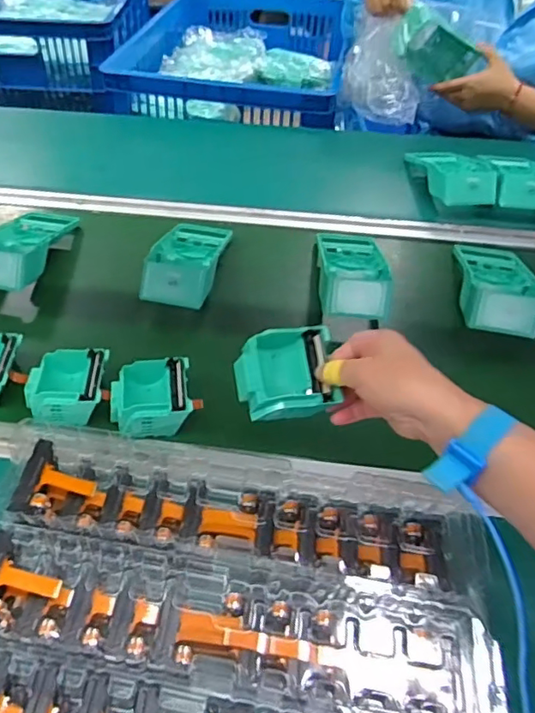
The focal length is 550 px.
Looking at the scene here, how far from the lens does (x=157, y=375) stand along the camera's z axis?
56.9cm

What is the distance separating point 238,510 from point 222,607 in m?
0.080

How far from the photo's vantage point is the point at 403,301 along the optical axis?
0.825 metres

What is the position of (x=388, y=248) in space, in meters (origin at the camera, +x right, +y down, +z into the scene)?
(0.169, -0.153, 0.830)

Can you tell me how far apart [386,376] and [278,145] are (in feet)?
2.959

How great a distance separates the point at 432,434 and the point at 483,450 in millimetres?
37

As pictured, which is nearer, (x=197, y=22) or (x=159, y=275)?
(x=159, y=275)

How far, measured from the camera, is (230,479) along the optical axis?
1.488 feet

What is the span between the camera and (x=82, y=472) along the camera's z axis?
0.452 meters

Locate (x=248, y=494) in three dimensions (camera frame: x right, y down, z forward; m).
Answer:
(-0.019, 0.119, 0.461)

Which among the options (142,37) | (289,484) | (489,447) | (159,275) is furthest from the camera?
(142,37)

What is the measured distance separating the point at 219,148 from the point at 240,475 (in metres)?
0.953

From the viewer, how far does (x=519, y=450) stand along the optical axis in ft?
1.251

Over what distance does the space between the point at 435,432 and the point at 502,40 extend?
114.1 cm

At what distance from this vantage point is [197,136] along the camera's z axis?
3.990 feet

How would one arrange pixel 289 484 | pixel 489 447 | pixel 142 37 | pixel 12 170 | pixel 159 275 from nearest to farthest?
pixel 489 447, pixel 289 484, pixel 159 275, pixel 12 170, pixel 142 37

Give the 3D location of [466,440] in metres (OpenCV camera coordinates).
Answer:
(0.132, 0.058, 0.387)

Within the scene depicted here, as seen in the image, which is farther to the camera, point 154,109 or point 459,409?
point 154,109

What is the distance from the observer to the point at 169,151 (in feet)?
4.035

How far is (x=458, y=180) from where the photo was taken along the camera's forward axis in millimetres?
905

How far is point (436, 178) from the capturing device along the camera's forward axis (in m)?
0.914

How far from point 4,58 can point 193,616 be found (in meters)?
1.572

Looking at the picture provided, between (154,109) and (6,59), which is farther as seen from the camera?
(6,59)
